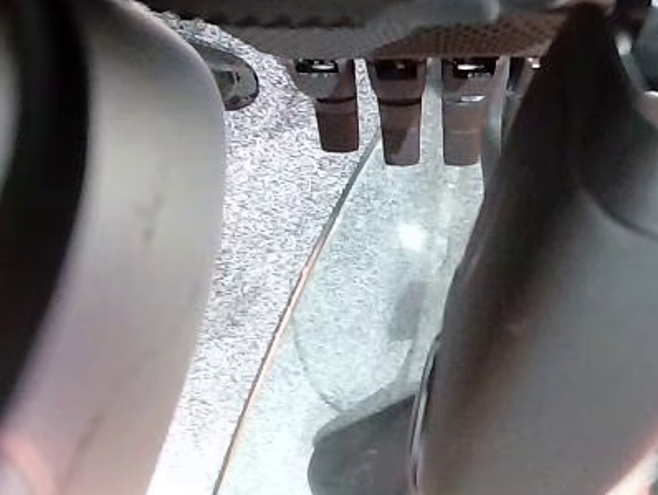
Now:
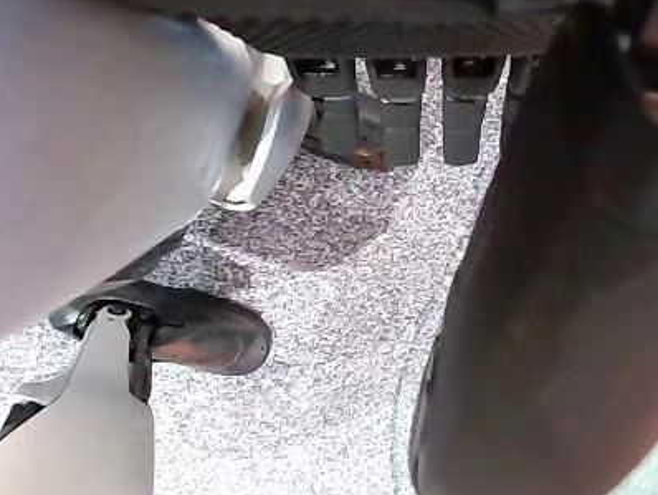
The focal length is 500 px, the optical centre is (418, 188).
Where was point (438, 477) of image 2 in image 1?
on the gripper
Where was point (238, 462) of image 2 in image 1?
hidden
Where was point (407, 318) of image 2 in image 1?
[287, 229]
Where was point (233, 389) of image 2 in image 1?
hidden
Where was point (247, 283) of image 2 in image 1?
hidden
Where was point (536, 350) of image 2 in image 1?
on the gripper
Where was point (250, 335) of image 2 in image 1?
hidden
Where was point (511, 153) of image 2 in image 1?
on the gripper
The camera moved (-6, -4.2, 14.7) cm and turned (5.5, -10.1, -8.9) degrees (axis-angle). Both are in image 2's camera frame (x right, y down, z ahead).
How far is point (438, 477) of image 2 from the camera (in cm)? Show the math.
Same point in image 1: it moves with the camera, so can't triangulate
Estimated depth ≈ 9.1 cm
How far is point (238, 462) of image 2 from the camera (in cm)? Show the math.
Same point in image 1: hidden, so can't triangulate
Estimated depth ≈ 58.7 cm
